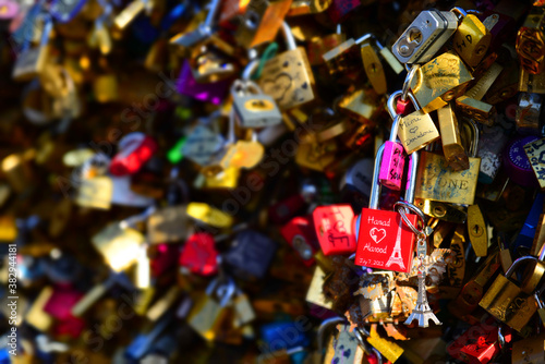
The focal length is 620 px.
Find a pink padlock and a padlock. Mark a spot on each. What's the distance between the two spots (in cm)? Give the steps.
Pink padlock: pixel (392, 153), depth ≈ 42.4 cm
Padlock: pixel (386, 230), depth ≈ 42.3 cm
Difference across the image ≈ 5.3 cm
Depth difference = 42.4 - 42.3 = 0.1 cm
Total distance = √(difference across the image² + depth difference²) = √(5.3² + 0.1²) = 5.3 cm
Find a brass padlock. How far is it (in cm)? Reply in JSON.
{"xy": [289, 75], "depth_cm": 52.4}
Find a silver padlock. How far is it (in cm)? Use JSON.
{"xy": [425, 36], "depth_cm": 42.3}
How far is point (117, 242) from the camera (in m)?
0.619
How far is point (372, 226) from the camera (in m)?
0.426
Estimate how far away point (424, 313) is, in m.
0.415
